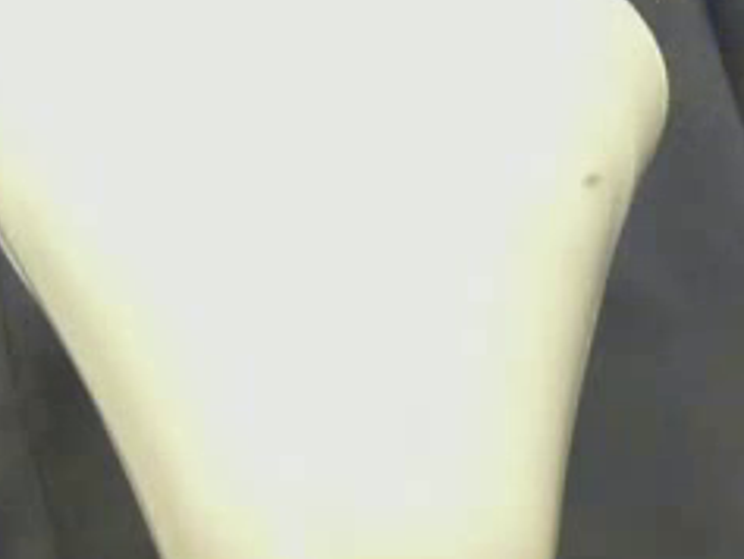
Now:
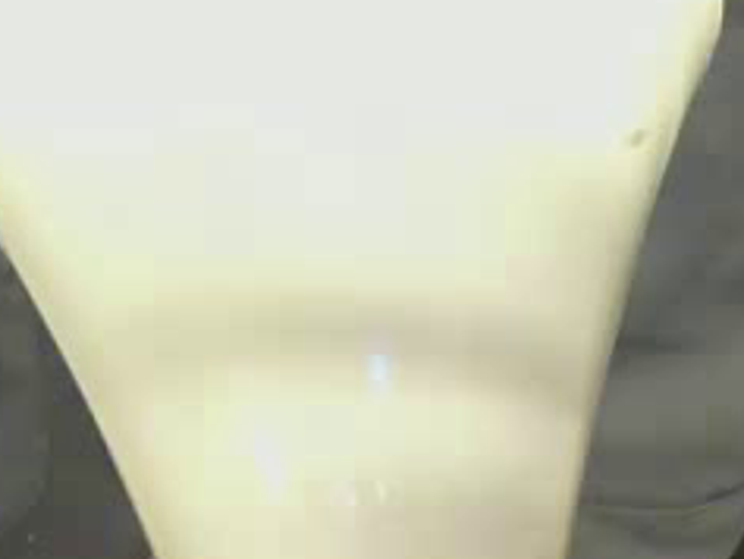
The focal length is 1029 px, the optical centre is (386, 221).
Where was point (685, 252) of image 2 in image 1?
out of view
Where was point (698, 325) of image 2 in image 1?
out of view
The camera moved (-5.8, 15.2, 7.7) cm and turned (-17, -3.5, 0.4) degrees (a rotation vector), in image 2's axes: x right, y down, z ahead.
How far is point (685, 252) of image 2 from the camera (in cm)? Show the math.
Same point in image 1: out of view, so can't triangulate
Estimated depth ~ 27.3 cm
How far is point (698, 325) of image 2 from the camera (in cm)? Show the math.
Same point in image 1: out of view, so can't triangulate
Estimated depth ~ 29.1 cm
